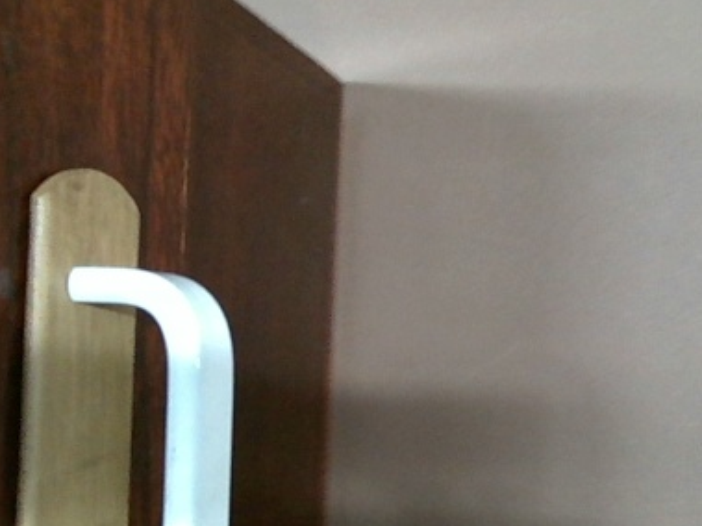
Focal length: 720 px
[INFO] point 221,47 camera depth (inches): 8.6
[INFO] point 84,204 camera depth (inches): 6.6
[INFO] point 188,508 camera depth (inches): 5.6
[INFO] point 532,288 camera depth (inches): 10.4
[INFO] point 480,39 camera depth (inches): 11.0
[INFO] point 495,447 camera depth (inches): 10.5
